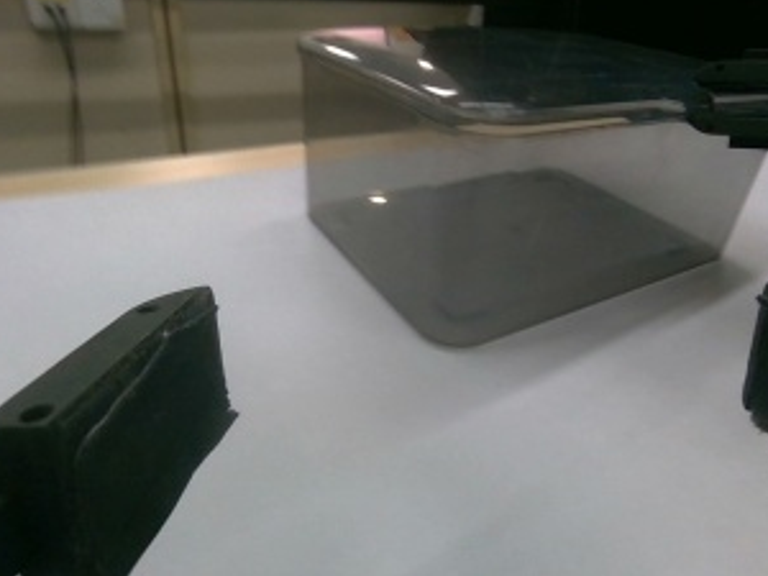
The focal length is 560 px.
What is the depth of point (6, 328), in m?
0.23
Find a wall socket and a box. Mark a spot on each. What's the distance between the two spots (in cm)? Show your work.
Wall socket: at (90, 3), depth ≈ 114.7 cm
Box: at (520, 185), depth ≈ 21.1 cm
Difference in the image plane ≈ 90.6 cm
Depth difference = 114.7 - 21.1 = 93.6 cm
Straight-line distance = √(difference in the image plane² + depth difference²) = √(90.6² + 93.6²) = 130.3 cm
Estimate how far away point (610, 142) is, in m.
0.23
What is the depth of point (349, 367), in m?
0.23
